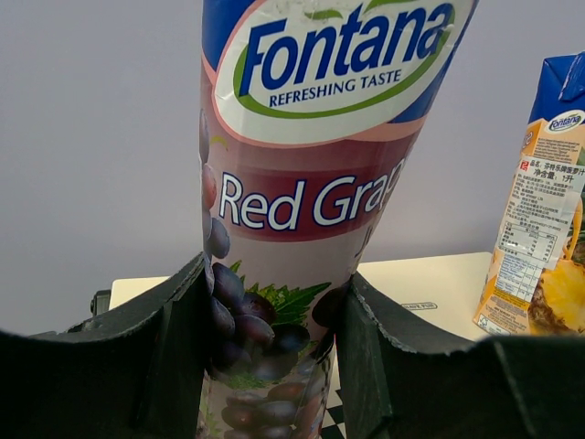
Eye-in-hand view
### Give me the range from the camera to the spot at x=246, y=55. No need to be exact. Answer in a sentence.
The spot at x=246, y=55 appears at a camera distance of 66 mm.

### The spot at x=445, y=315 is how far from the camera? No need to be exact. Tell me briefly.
The spot at x=445, y=315 is at a depth of 336 mm.

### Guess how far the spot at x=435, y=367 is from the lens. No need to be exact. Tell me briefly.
The spot at x=435, y=367 sits 42 mm from the camera.

